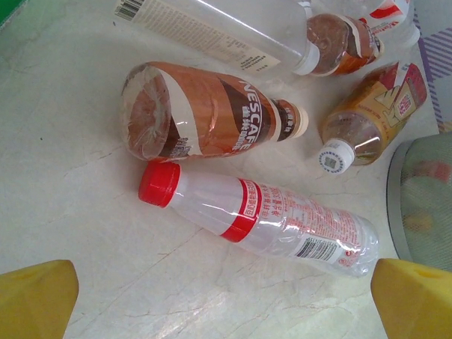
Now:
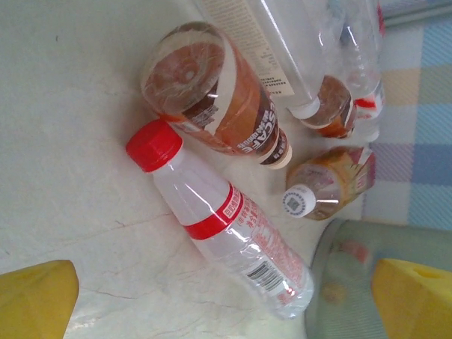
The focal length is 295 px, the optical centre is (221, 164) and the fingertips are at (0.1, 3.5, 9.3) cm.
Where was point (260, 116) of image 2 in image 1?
[238, 116]
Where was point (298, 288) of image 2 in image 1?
[357, 247]
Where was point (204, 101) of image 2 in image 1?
[170, 139]
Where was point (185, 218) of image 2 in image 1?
[216, 229]
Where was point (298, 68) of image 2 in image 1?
[269, 36]
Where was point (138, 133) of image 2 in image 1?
[142, 178]
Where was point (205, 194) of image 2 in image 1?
[222, 203]
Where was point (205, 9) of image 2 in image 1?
[154, 32]
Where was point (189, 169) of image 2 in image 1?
[197, 189]
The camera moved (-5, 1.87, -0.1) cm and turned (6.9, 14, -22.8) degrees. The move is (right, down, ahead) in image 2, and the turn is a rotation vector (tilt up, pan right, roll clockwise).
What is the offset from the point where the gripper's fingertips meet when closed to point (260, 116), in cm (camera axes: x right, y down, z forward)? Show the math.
Match in image 1: (238, 116)
Lens distortion: small
With the camera's turn undone = (238, 116) rotated by (-6.9, -14, 22.8) degrees = (178, 147)
Shift in x = 178 - 260 = -82 px
Pixels from centre = 178 - 221 = -43 px
Depth = (focal length * move right - pixels from centre * move ahead) / shift = (295 * (-5) - (-43) * (-0.1)) / (-82) = (-1475 - 4.3) / (-82) = -1479.3 / (-82) = 18.0 cm
Right of the camera = (x - centre x) * depth / focal length = (260 - 221) * 18.0 / 295 = 2.4 cm
Down from the camera = (y - centre y) * depth / focal length = (116 - 164) * 18.0 / 295 = -2.9 cm
Offset = (right, down, depth) - fingertips = (2.4, -2.9, 18.0) - (0.1, 3.5, 9.3) = (2.3, -6.4, 8.7) cm
Between the fingers? no
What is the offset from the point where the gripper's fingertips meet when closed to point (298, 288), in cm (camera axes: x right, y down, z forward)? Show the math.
Match in image 1: (357, 247)
Lens distortion: small
With the camera's turn undone = (357, 247) rotated by (-6.9, -14, 22.8) degrees = (235, 312)
Shift in x = 235 - 298 = -63 px
Pixels from centre = 235 - 221 = 14 px
Depth = (focal length * move right - pixels from centre * move ahead) / shift = (295 * (-5) - 14 * (-0.1)) / (-63) = (-1475 - (-1.4)) / (-63) = -1473.6 / (-63) = 23.4 cm
Right of the camera = (x - centre x) * depth / focal length = (298 - 221) * 23.4 / 295 = 6.1 cm
Down from the camera = (y - centre y) * depth / focal length = (288 - 164) * 23.4 / 295 = 9.8 cm
Offset = (right, down, depth) - fingertips = (6.1, 9.8, 23.4) - (0.1, 3.5, 9.3) = (6.0, 6.3, 14.1) cm
Between the fingers? no
